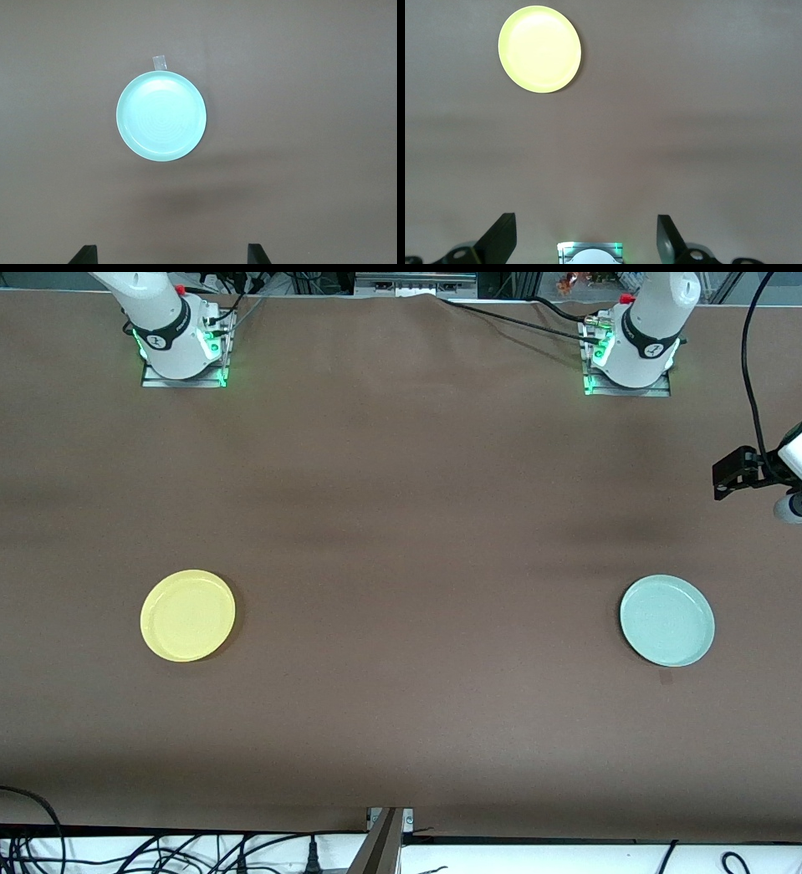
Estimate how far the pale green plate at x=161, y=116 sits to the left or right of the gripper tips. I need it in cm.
left: 5
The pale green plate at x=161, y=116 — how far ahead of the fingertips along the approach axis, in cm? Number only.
38
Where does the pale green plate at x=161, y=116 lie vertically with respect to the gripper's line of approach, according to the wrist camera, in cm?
up: 11
